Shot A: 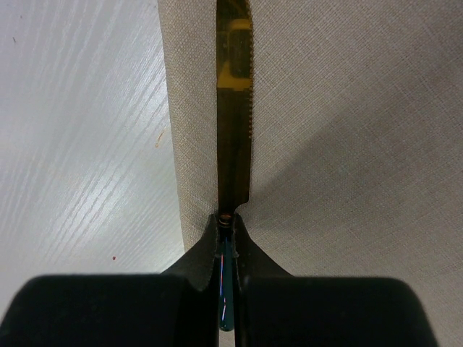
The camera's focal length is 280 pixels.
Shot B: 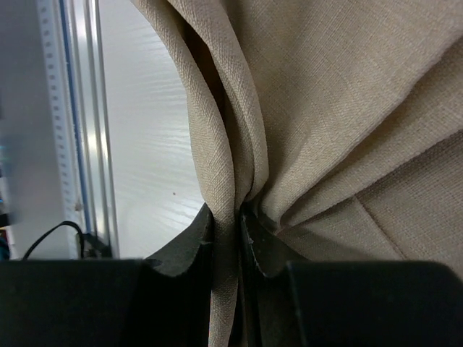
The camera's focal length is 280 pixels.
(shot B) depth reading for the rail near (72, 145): 298 mm.
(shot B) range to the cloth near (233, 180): 121 mm.
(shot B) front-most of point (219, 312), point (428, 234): Point (428, 234).
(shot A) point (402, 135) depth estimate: 118 mm.
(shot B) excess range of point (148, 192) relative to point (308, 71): 105 mm.
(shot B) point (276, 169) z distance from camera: 126 mm.
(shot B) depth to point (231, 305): 136 mm.
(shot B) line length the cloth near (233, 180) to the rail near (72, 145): 246 mm.
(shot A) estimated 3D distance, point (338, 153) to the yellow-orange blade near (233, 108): 51 mm.
